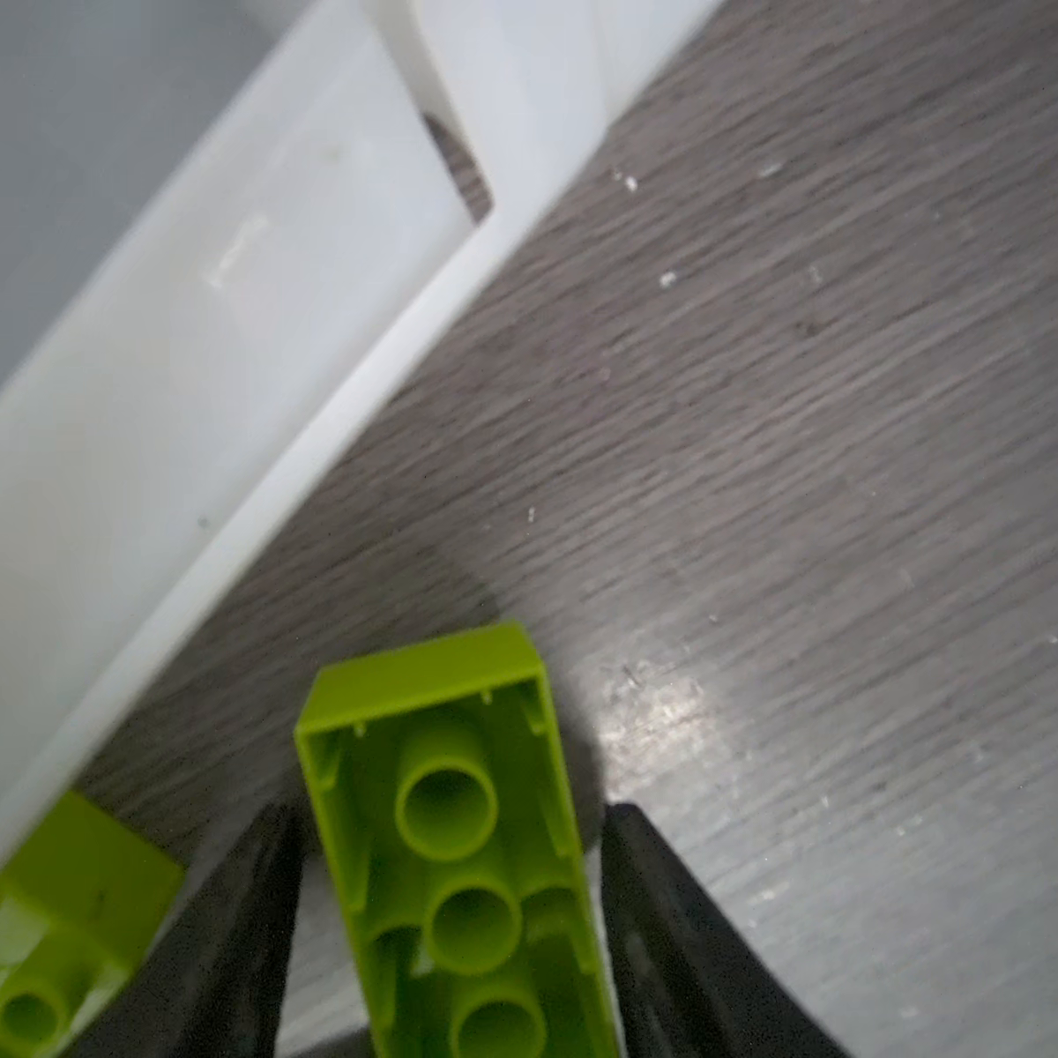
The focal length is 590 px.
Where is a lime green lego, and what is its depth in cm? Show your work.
Location: (414, 839)
Edges: (336, 889), (577, 836)
Size in pixels = √((577 - 336)² + (889 - 836)²) = 247 px
Actual size ≈ 3.1 cm
Depth = focal length × actual size / size in pixels = 590 × 3.1 / 247 = 7.4 cm
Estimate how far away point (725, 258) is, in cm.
9.1
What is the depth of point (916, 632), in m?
0.101
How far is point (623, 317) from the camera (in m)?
0.091
